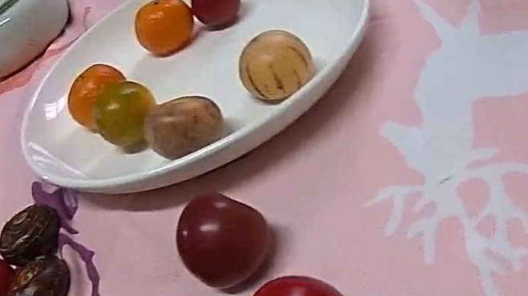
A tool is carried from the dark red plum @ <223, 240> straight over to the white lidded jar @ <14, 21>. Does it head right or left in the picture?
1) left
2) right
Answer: 1
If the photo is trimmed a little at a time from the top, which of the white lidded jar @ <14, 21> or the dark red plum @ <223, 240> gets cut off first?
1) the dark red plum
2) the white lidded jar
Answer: 2
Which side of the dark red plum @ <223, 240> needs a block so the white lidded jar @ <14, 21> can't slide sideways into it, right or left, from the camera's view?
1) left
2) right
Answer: 1
